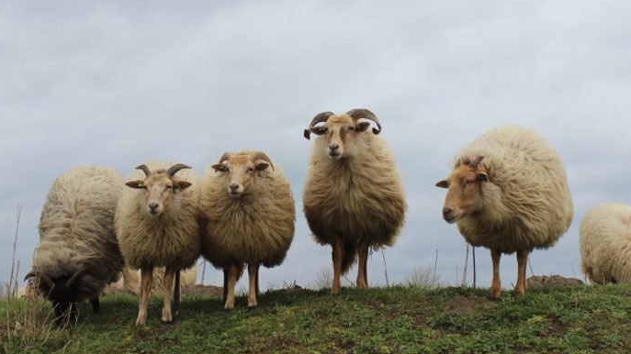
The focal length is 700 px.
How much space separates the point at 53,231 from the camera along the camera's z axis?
12.7 meters

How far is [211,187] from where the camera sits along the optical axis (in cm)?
1172

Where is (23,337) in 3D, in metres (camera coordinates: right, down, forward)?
(-4.59, 2.52, 10.91)

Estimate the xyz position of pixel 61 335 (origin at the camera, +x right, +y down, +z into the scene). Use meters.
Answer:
(-4.15, 2.59, 11.34)

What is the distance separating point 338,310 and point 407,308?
3.38 feet

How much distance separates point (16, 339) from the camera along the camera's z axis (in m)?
10.9

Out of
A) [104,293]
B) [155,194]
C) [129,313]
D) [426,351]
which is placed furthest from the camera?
[104,293]

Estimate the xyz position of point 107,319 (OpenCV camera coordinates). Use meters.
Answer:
(-3.73, 2.55, 12.42)

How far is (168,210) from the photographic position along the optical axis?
1109 centimetres

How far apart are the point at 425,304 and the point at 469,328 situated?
43.1 inches

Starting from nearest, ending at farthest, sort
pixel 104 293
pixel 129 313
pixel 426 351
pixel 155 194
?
pixel 426 351, pixel 155 194, pixel 129 313, pixel 104 293

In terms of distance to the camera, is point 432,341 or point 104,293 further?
point 104,293

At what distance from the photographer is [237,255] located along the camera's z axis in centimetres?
1149

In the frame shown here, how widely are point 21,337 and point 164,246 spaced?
2.62m

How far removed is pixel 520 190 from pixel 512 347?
2.67 m

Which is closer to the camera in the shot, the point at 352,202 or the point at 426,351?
the point at 426,351

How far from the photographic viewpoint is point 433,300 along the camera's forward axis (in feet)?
35.1

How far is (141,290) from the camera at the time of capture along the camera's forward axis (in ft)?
37.7

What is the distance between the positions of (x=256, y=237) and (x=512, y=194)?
410cm

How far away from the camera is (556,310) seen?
31.8ft

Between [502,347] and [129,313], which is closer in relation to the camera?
[502,347]

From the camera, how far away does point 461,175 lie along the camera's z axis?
1030cm

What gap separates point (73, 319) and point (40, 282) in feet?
3.07
